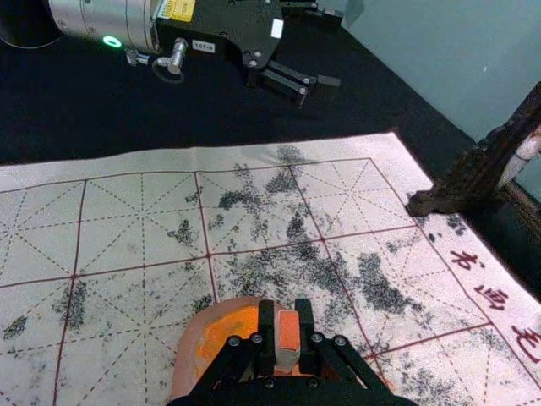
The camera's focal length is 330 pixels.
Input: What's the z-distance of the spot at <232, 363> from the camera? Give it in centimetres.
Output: 13.2
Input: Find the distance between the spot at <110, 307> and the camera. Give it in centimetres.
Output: 22.8
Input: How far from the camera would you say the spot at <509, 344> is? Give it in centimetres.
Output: 23.8
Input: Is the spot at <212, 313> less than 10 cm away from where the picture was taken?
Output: nope
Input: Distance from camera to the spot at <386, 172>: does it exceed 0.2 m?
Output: yep
